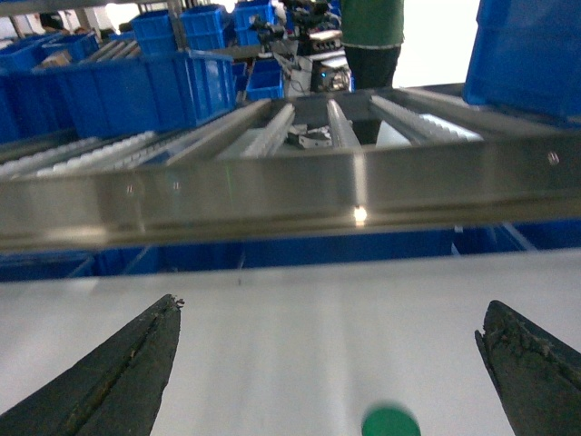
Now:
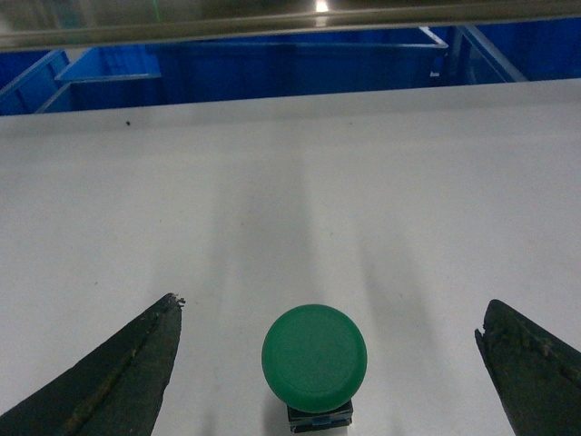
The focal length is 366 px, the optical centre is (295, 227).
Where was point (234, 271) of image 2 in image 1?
[322, 395]
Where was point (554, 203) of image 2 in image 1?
hidden
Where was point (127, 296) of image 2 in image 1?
[249, 411]
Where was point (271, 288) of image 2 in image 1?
[350, 409]
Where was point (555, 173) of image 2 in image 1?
[555, 326]
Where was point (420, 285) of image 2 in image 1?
[458, 411]
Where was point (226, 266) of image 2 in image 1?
[316, 391]
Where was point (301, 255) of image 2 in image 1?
[369, 385]
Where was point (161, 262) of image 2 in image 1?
[270, 386]
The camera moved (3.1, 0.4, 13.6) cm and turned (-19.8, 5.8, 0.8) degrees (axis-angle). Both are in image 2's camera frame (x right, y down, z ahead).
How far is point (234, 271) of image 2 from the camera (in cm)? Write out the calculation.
Match in image 1: (322, 395)
Lens distortion: small
Without the rotation = (322, 395) rotated by (19.8, -5.8, -0.8) degrees = (285, 258)
Parallax in x = 285 - 234 = 51 px
Pixels from centre = 285 - 295 = -10 px
Depth = (focal length · move right - pixels from centre · move ahead) / parallax = (366 · 3.1 - (-10) · 13.6) / 51 = (1134.6 - (-136)) / 51 = 1270.6 / 51 = 24.9 cm
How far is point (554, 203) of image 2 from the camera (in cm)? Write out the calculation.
Match in image 1: hidden, so can't triangulate
Depth ≈ 26.7 cm
